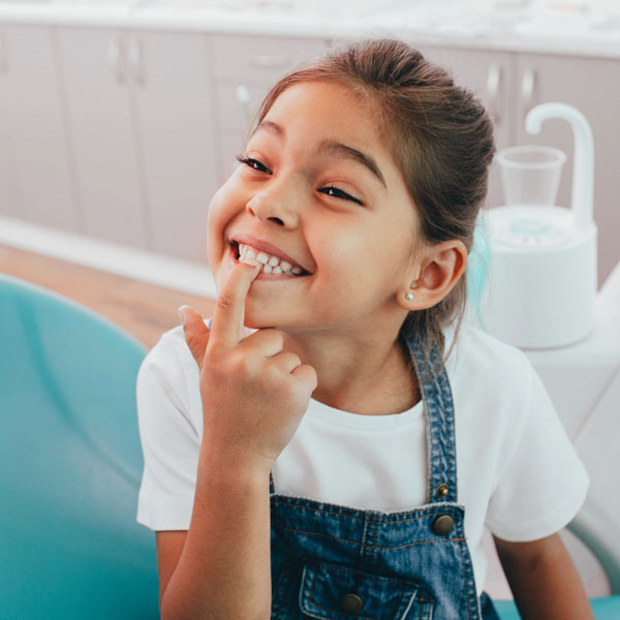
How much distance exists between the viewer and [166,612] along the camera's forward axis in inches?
34.1

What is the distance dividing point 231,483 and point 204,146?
2.56m

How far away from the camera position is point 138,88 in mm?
3307

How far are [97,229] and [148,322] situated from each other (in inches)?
31.6

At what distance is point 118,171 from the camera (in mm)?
3539

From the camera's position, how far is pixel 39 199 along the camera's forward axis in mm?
3928

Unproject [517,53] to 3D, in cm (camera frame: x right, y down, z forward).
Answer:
(57, -70, 248)

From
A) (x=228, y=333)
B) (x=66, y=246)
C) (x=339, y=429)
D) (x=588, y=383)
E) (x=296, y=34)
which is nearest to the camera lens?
(x=228, y=333)

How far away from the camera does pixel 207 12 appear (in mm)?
3094

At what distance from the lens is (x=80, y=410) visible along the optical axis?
1.08m

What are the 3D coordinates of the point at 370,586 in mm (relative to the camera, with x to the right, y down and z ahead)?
(64, 294, 965)

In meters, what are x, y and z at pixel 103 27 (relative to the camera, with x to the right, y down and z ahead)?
(-0.75, -1.02, 3.29)

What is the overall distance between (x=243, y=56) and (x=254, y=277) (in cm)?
231

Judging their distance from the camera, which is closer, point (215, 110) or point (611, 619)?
point (611, 619)

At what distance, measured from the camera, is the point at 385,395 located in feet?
3.30

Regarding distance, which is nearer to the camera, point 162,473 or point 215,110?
point 162,473

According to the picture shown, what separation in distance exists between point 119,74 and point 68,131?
437 millimetres

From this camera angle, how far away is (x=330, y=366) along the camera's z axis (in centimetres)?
98

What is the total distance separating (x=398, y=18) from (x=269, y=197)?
2.31 m

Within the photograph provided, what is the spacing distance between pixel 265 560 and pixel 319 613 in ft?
0.59

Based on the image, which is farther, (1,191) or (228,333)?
(1,191)

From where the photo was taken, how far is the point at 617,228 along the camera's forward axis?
99.6 inches

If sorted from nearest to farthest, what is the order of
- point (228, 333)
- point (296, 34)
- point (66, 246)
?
point (228, 333)
point (296, 34)
point (66, 246)
